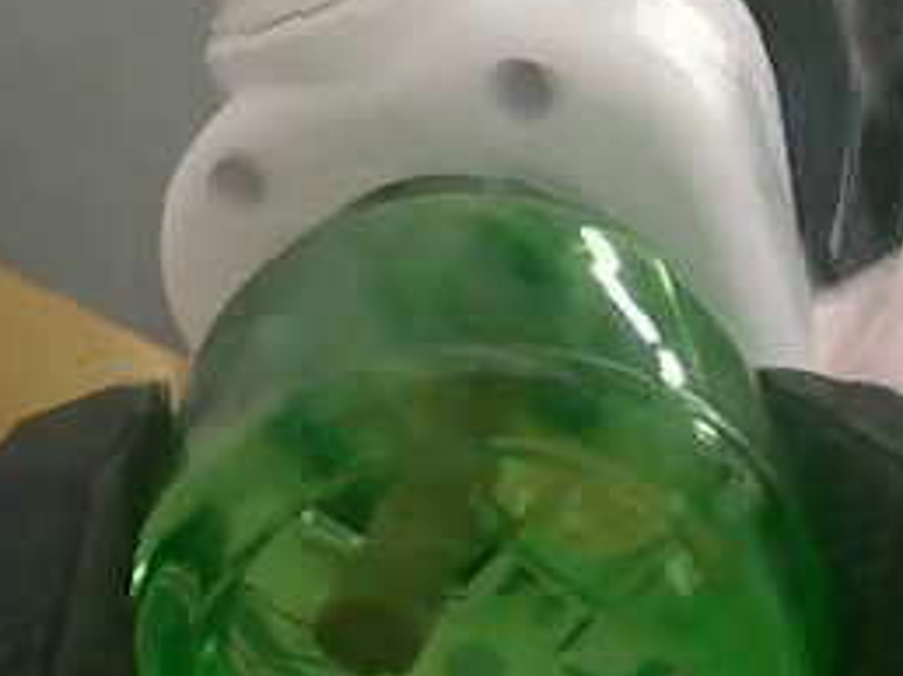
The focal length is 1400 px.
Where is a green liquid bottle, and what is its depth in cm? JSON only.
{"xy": [484, 628], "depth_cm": 8.4}
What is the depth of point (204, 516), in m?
0.082
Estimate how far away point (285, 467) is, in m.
0.080
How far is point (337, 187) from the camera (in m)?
0.110
